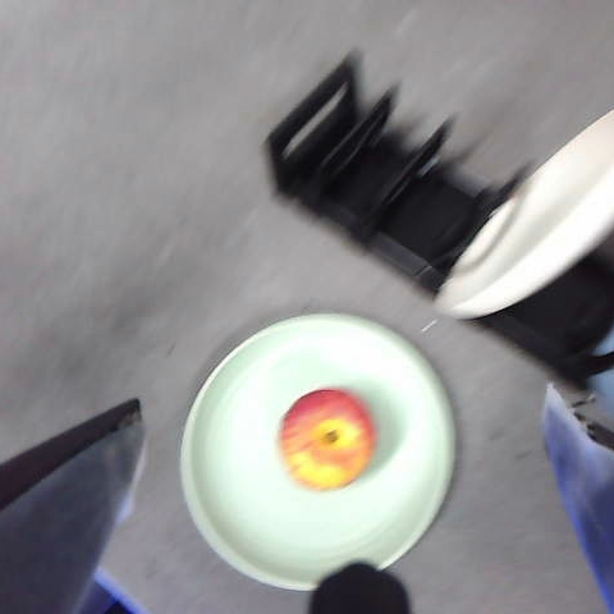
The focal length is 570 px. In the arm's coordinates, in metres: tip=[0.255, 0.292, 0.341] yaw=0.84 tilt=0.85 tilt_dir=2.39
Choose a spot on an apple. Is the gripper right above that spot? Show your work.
Apple: pixel (329, 439)
Going straight down, the gripper lands at: (334, 545)
Gap right in the image: about -0.005 m
Gap up in the image: about 0.061 m
Image right, in the arm's axes = (cos(yaw), sin(yaw)) = (cos(0.84), sin(0.84)) = (0.667, 0.745)
Image up, in the arm's axes = (-sin(yaw), cos(yaw)) = (-0.745, 0.667)
Move = gap right * image right + gap up * image up = -0.005 * (0.667, 0.745) + 0.061 * (-0.745, 0.667) = (-0.049, 0.037) m
New position = tip + move = (0.255, 0.292) + (-0.049, 0.037) = (0.206, 0.329) m
Distance to move = sqrt((-0.049)^2 + 0.037^2) = 0.061 m
Lined up (within 0.02 m)? 0.061 >= 0.02, so no
